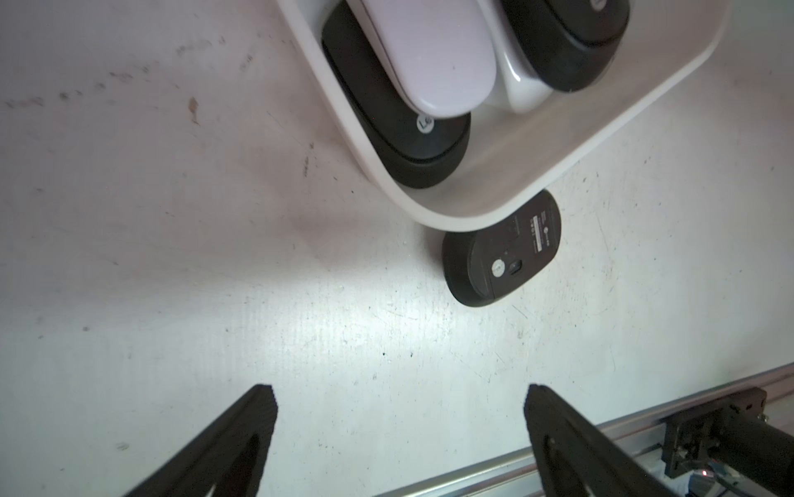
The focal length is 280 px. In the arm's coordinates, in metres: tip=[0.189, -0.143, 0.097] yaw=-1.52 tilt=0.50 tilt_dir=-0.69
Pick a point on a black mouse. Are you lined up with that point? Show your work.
Black mouse: at (420, 143)
Where the gripper would land: (351, 315)
Error right in the picture ≈ 0.032 m
Error up in the picture ≈ 0.094 m
Picture right, in the arm's axes = (cos(yaw), sin(yaw)) = (cos(-1.52), sin(-1.52)) = (0.051, -0.999)
Picture up, in the arm's axes = (-sin(yaw), cos(yaw)) = (0.999, 0.051)
Move = error right * picture right + error up * picture up = 0.032 * (0.051, -0.999) + 0.094 * (0.999, 0.051) = (0.096, -0.027) m
Goal = tip + move = (0.189, -0.143) + (0.096, -0.027) = (0.285, -0.170) m
Length of the move = sqrt(0.096^2 + (-0.027)^2) = 0.100 m
Lined up (within 0.02 m)? 0.100 >= 0.02, so no
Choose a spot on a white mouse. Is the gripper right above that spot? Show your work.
White mouse: at (428, 38)
Where the gripper would land: (351, 315)
Error right in the picture ≈ 0.026 m
Error up in the picture ≈ 0.130 m
Picture right, in the arm's axes = (cos(yaw), sin(yaw)) = (cos(-1.52), sin(-1.52)) = (0.051, -0.999)
Picture up, in the arm's axes = (-sin(yaw), cos(yaw)) = (0.999, 0.051)
Move = error right * picture right + error up * picture up = 0.026 * (0.051, -0.999) + 0.130 * (0.999, 0.051) = (0.131, -0.019) m
Goal = tip + move = (0.189, -0.143) + (0.131, -0.019) = (0.320, -0.162) m
Length of the move = sqrt(0.131^2 + (-0.019)^2) = 0.132 m
Lined up (within 0.02 m)? 0.132 >= 0.02, so no
